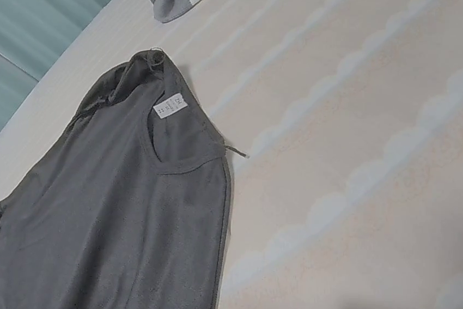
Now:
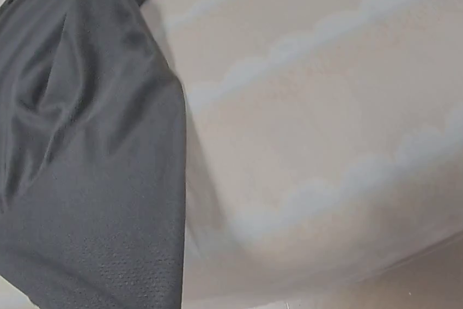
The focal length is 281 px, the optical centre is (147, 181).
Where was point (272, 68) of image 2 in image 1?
[353, 202]
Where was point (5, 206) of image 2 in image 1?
out of view
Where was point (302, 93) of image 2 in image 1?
[387, 224]
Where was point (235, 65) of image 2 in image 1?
[316, 203]
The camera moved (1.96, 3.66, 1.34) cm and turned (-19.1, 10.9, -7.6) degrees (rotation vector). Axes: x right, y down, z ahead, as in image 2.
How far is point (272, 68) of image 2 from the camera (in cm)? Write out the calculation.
Same point in image 1: (353, 202)
Lens distortion: too large to triangulate
Depth by eye ≈ 13.6 cm
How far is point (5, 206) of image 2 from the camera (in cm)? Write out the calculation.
Same point in image 1: out of view, so can't triangulate
Depth by eye ≈ 19.5 cm
